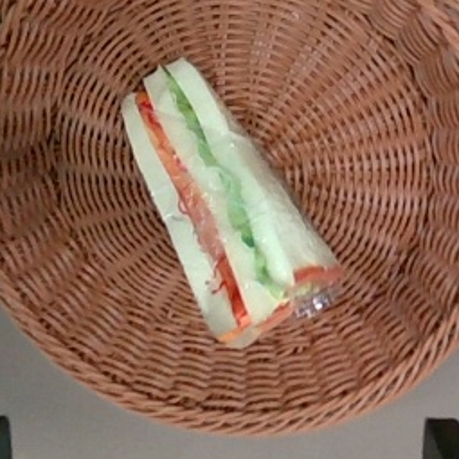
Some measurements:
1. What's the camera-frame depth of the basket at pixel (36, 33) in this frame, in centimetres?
36 cm
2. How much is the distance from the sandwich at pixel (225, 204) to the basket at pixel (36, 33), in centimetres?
14 cm
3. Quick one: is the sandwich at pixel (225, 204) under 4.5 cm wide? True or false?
false
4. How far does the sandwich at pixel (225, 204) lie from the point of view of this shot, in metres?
0.32 m
